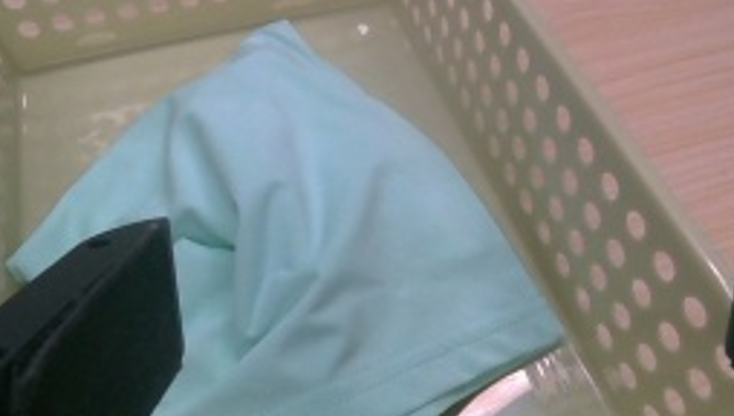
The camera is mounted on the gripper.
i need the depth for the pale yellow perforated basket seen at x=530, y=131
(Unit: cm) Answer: It's roughly 23.0 cm from the lens.
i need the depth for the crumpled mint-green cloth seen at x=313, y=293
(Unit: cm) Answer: It's roughly 19.4 cm from the lens.
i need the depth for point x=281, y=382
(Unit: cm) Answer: It's roughly 18.5 cm from the lens.
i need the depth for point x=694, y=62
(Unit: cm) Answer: It's roughly 32.8 cm from the lens.
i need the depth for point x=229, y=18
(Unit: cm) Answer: It's roughly 32.6 cm from the lens.
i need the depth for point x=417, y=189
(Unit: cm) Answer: It's roughly 23.9 cm from the lens.
